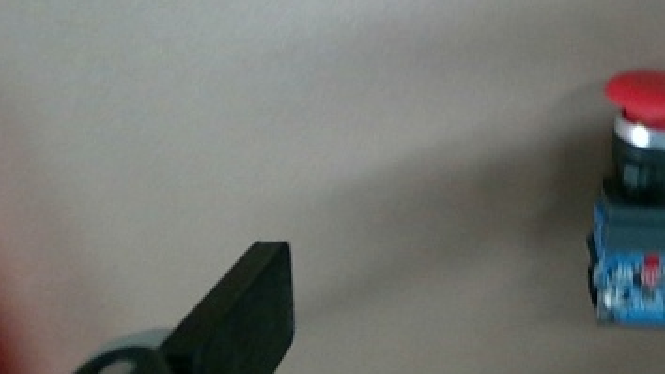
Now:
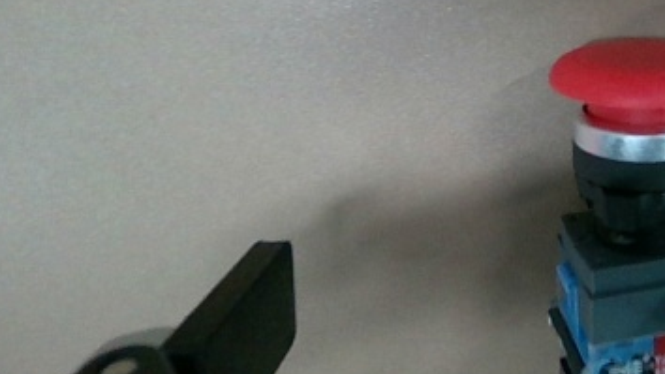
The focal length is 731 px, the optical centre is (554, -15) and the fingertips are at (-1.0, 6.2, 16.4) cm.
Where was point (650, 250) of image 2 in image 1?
[652, 203]
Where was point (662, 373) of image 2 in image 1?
[645, 279]
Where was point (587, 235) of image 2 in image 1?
[613, 189]
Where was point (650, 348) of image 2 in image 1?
[641, 261]
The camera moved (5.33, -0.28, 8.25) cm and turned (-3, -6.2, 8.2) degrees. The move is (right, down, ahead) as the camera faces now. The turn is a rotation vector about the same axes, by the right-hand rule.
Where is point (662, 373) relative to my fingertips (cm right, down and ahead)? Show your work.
In image 1: (645, 279)
Lens distortion: small
Corrected for the turn = (645, 279) rotated by (3, 6.2, -8.2) degrees = (763, 220)
Shift in y = 220 - 373 = -153 px
Pixels from centre = 220 - (-15) = 235 px
Depth = (focal length * move down - pixels from centre * move ahead) / shift = (731 * (-0.28) - 235 * 8.25) / (-153) = (-204.68 - 1938.75) / (-153) = -2143.43 / (-153) = 14.0 cm
Right of the camera = (x - centre x) * depth / focal length = (662 - 554) * 14.0 / 731 = 2.1 cm
Down from the camera = (y - centre y) * depth / focal length = (373 - (-15)) * 14.0 / 731 = 7.4 cm
Offset = (right, down, depth) - fingertips = (2.1, 7.4, 14.0) - (-1.0, 6.2, 16.4) = (3.1, 1.2, -2.4) cm
Between the fingers? maybe
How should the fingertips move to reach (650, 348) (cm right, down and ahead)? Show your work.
In image 1: (641, 261)
Lens distortion: small
Corrected for the turn = (641, 261) rotated by (3, 6.2, -8.2) degrees = (756, 203)
Shift in y = 203 - 348 = -145 px
Pixels from centre = 203 - (-15) = 218 px
Depth = (focal length * move down - pixels from centre * move ahead) / shift = (731 * (-0.28) - 218 * 8.25) / (-145) = (-204.68 - 1798.5) / (-145) = -2003.18 / (-145) = 13.8 cm
Right of the camera = (x - centre x) * depth / focal length = (650 - 554) * 13.8 / 731 = 1.8 cm
Down from the camera = (y - centre y) * depth / focal length = (348 - (-15)) * 13.8 / 731 = 6.9 cm
Offset = (right, down, depth) - fingertips = (1.8, 6.9, 13.8) - (-1.0, 6.2, 16.4) = (2.8, 0.7, -2.6) cm
Between the fingers? maybe
